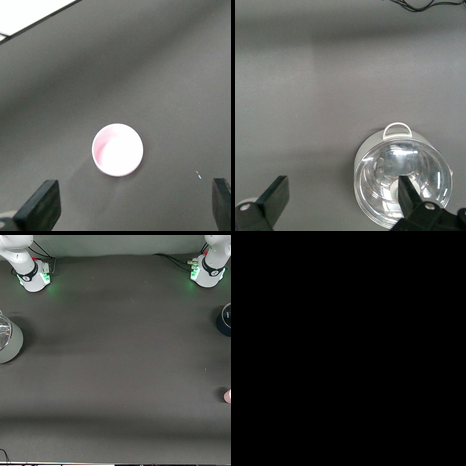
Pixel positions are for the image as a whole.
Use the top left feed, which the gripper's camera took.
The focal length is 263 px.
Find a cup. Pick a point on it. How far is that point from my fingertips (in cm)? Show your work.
Where the fingertips would meet: at (136, 196), depth ~ 16.4 cm
Cup: at (118, 150), depth ~ 45.9 cm
Forward = object depth - fingertip depth = 45.9 - 16.4 = 29.5 cm
Right of the fingertips ~ -5.2 cm
Down from the fingertips ~ 3.1 cm
Total distance = sqrt(forward**2 + right**2 + down**2) = sqrt(29.5**2 + (-5.2)**2 + 3.1**2) = 30.1 cm
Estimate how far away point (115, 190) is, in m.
0.439
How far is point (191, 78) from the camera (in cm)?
56.9
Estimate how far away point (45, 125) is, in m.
0.446
